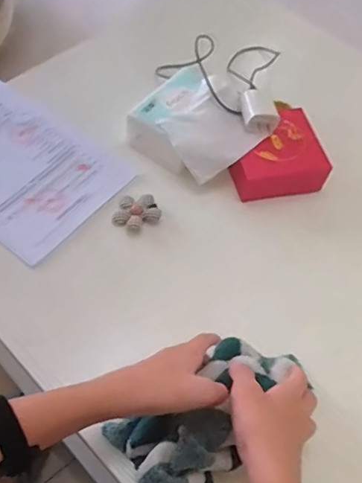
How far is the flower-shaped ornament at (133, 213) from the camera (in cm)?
65.5
